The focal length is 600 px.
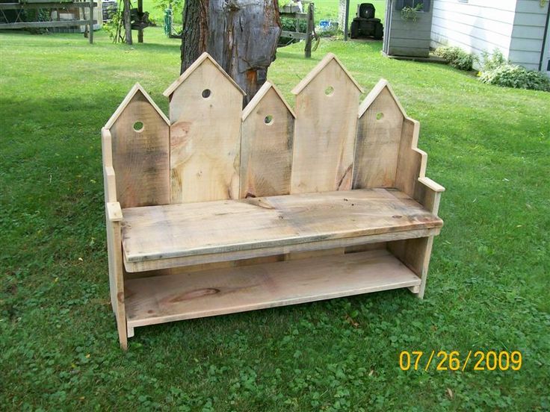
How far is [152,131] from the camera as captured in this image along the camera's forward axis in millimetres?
3213

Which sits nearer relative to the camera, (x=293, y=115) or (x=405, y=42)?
(x=293, y=115)

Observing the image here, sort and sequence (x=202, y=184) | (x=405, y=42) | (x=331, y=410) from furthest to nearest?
(x=405, y=42), (x=202, y=184), (x=331, y=410)

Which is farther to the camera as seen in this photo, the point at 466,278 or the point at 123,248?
the point at 466,278

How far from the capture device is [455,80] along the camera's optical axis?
11.2 meters

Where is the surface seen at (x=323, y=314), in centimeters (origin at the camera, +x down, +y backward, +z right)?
(63, -346, 28)

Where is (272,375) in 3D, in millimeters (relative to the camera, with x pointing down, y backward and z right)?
(835, -2953, -13)

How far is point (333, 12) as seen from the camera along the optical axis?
3291cm

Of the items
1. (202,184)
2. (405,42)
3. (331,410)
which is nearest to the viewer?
(331,410)

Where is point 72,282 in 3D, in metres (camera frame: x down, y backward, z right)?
(0.47, -3.66, -1.24)

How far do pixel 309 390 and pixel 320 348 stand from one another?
350 mm

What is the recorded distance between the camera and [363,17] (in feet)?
61.7

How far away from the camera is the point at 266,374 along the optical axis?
2949 millimetres

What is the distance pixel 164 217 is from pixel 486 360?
186 cm

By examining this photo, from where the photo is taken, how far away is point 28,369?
2.88 m

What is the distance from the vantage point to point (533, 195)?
536 centimetres

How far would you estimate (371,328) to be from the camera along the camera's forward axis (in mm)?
3363

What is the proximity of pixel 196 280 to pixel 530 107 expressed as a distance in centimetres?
725

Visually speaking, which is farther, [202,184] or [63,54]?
[63,54]

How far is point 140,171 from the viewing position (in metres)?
3.26

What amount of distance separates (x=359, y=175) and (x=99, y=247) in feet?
5.98

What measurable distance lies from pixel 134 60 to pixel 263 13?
8.85m

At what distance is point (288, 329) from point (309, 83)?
140 cm
